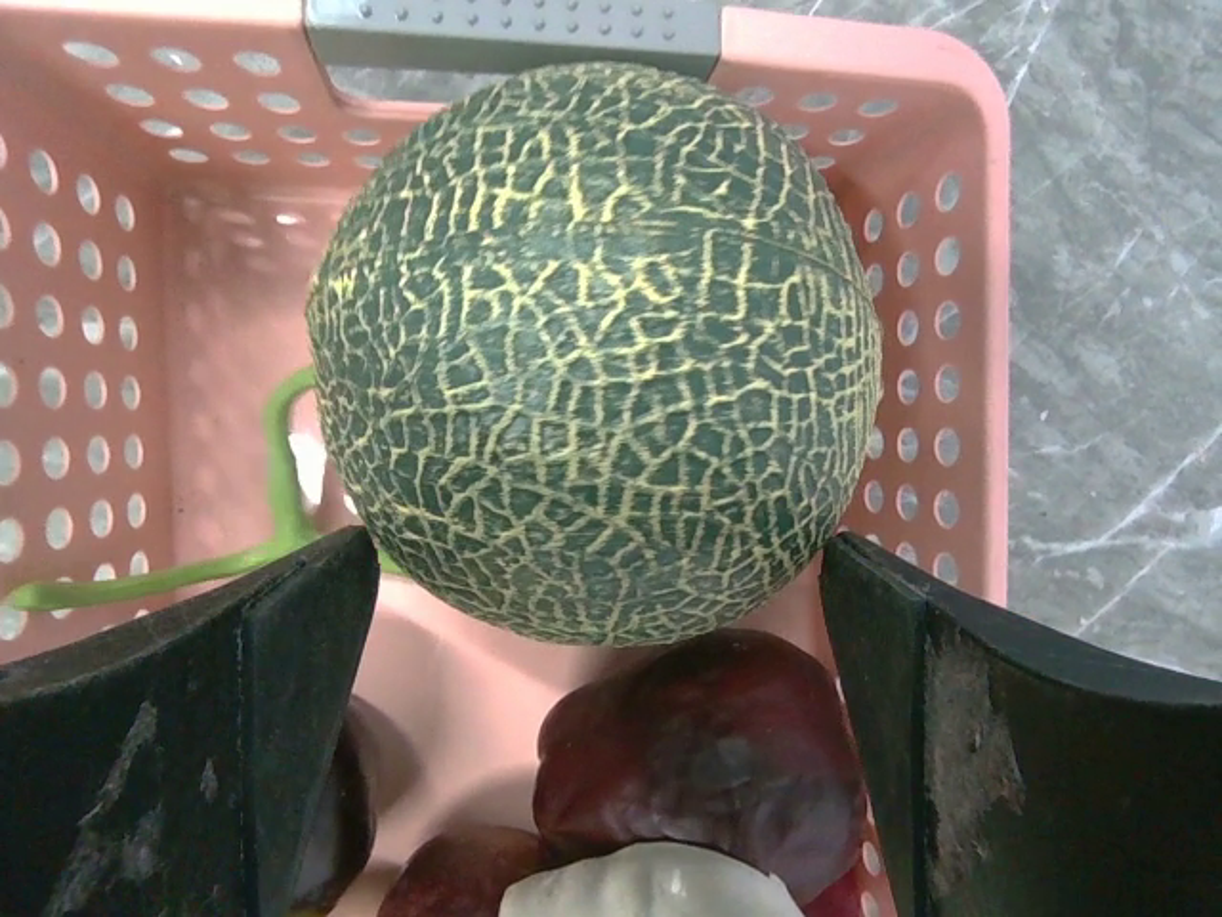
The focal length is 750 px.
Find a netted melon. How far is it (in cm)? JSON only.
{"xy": [596, 344], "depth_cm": 10.9}
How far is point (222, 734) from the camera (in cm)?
9.1
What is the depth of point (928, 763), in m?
0.097
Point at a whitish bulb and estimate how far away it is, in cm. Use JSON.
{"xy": [646, 879], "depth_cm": 16.6}
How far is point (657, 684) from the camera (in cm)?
18.6
